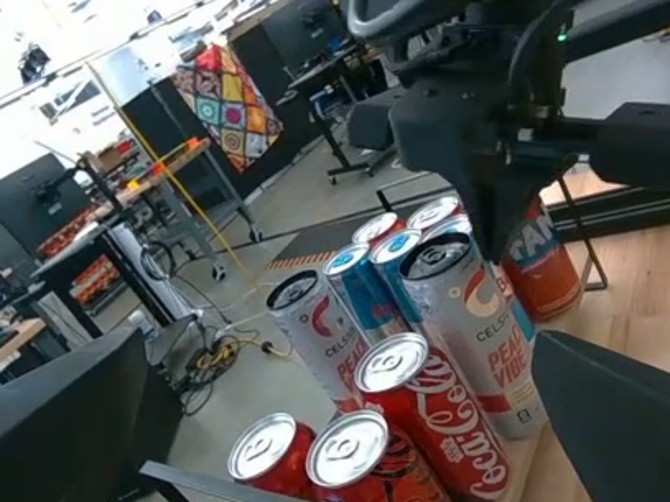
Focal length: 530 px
[INFO] depth order the spot at (507, 10) vs the spot at (48, 33) - farther: spot at (48, 33)
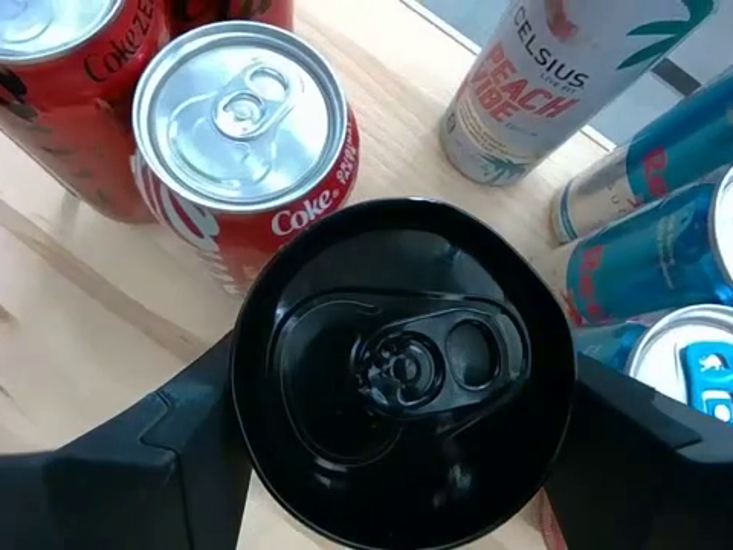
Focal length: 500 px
[INFO] depth order the spot at (16, 307) vs the spot at (552, 478) - farther: spot at (16, 307)
